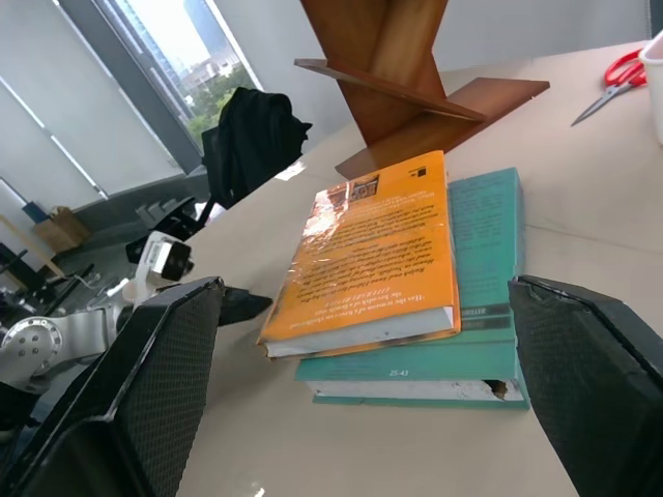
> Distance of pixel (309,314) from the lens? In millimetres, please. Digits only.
314
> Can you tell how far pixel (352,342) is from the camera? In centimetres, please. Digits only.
29.2
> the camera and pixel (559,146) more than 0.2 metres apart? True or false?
true
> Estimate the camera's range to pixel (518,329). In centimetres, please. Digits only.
9.9
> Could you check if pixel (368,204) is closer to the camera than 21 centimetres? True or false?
false
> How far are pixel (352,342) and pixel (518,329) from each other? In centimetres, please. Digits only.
20.1
